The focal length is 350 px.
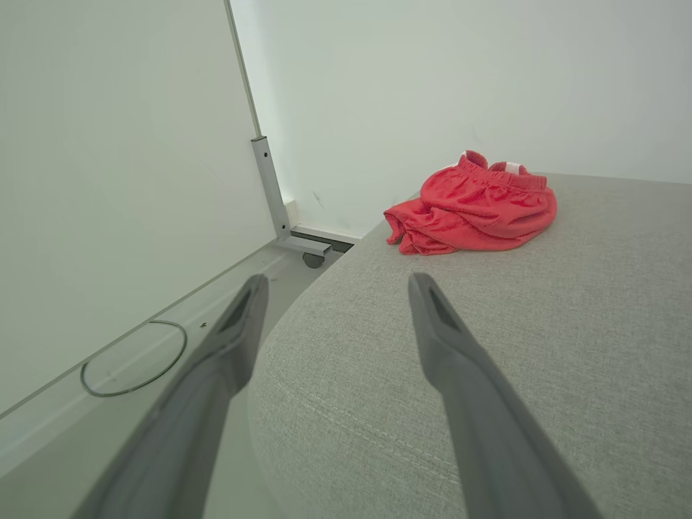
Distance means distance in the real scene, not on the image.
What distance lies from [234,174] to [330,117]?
0.28m

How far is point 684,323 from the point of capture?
242 mm

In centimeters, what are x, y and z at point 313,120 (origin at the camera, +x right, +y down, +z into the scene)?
(-8.6, -35.9, 91.3)

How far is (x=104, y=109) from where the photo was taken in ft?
2.07

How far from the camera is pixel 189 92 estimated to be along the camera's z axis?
75.4cm

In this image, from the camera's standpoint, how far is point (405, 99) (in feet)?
2.50

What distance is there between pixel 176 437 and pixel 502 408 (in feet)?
0.20

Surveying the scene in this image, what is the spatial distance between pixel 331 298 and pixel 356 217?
642mm

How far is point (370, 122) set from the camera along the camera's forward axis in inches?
32.65

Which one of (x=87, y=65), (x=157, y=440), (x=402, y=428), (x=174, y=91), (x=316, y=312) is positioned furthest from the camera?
(x=174, y=91)

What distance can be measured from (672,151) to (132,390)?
1.08m

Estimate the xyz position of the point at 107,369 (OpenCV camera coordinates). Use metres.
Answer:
(-0.533, 0.245, 0.741)

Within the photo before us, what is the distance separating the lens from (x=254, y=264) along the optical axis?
103.9 cm

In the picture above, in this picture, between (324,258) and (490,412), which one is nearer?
(490,412)

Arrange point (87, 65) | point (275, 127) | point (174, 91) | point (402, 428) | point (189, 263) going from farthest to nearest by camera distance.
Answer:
point (275, 127) → point (189, 263) → point (174, 91) → point (87, 65) → point (402, 428)

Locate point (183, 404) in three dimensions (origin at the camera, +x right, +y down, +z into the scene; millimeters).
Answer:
(-31, 27, 64)

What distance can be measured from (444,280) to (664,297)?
16.5 centimetres

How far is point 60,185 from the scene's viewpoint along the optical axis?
1.955 ft

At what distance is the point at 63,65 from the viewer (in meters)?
0.57

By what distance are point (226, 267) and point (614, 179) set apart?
2.693 feet

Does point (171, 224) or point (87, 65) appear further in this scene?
point (171, 224)

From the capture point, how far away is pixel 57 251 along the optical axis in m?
0.61
